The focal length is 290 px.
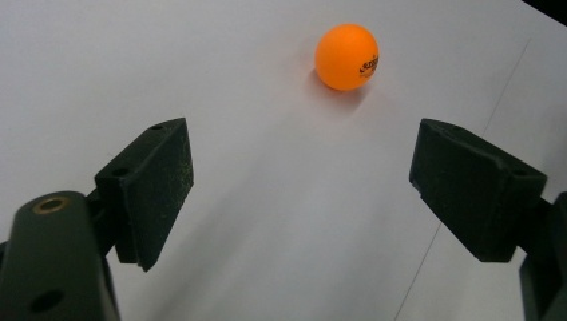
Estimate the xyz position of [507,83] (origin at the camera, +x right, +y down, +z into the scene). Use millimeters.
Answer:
(190, -65, 244)

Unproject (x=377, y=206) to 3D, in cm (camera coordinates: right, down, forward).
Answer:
(5.4, 2.6, 16.6)

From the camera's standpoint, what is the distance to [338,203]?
0.162 m

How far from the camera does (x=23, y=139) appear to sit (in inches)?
5.54

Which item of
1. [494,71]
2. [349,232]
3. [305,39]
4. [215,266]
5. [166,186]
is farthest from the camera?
[494,71]

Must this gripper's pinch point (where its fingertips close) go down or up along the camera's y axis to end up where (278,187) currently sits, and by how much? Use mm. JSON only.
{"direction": "down", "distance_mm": 19}

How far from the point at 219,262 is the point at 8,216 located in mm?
93

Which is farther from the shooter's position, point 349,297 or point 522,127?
point 522,127

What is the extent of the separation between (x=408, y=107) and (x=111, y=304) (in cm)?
20.7

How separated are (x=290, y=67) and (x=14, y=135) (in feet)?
0.517

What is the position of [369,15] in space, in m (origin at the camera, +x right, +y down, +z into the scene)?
(0.074, -0.124, 0.247)

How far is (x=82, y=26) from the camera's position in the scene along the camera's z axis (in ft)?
0.584

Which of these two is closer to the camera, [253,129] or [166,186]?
[166,186]

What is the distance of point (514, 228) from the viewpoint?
6.7 cm

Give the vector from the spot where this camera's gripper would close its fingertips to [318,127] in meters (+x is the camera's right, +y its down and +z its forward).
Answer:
(0.018, -0.016, 0.074)

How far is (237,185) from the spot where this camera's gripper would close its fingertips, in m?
0.057

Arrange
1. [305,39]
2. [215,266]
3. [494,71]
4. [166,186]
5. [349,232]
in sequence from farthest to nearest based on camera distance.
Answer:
[494,71], [305,39], [349,232], [215,266], [166,186]

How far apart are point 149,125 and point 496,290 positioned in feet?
0.694

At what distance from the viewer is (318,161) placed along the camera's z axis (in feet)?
0.561

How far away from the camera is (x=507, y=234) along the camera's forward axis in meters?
0.068

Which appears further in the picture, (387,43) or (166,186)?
(387,43)

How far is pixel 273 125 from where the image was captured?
0.576 ft

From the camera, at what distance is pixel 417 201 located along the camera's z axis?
0.173 metres

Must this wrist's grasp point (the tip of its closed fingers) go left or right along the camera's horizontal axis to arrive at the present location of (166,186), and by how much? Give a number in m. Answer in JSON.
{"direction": "left", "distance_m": 0.040}

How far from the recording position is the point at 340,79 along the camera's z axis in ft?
0.579

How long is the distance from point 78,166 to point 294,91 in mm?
128

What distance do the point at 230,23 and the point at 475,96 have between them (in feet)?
0.646
